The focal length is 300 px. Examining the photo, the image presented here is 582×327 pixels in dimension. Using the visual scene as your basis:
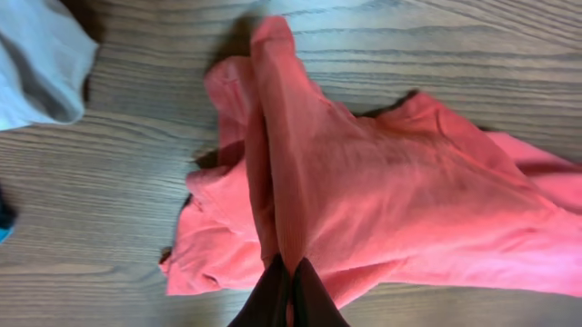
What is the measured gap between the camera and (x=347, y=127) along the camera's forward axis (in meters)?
0.242

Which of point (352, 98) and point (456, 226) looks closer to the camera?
point (352, 98)

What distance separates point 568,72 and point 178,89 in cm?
33.7

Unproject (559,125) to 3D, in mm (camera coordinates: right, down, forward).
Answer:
(266, -38, 291)

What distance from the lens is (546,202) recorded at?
11.74 inches

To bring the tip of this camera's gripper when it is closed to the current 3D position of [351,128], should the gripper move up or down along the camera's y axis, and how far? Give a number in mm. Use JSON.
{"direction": "up", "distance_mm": 63}

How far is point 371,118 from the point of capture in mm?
255

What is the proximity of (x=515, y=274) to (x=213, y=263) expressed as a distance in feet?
1.268

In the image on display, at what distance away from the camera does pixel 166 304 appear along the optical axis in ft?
1.073

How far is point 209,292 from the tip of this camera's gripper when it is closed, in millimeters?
272

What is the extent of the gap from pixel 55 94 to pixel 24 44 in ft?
0.109

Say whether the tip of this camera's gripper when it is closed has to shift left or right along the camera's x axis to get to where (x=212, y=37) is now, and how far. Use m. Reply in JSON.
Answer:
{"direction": "left", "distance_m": 0.055}

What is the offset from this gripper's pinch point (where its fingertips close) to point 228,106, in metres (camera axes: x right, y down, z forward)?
(-0.047, -0.077, 0.127)

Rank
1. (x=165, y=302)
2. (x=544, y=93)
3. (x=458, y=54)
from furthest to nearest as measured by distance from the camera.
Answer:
1. (x=165, y=302)
2. (x=544, y=93)
3. (x=458, y=54)

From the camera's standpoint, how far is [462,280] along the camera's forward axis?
37.5 cm

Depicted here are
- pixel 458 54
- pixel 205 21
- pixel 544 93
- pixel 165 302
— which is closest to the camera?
pixel 205 21

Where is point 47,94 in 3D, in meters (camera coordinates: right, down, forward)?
(-0.160, -0.045, 0.191)

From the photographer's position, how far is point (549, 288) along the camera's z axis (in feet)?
1.349

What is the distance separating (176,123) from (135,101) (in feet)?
0.106

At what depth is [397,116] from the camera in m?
0.256

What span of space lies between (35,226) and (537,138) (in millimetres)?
480

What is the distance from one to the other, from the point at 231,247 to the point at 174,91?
0.493 ft

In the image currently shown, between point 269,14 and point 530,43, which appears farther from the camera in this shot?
point 530,43

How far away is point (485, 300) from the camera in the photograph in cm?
42.5

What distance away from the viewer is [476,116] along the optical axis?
10.67 inches

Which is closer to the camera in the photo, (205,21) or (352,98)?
(205,21)

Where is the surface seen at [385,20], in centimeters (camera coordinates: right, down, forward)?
(6.9, -10.7, 21.7)
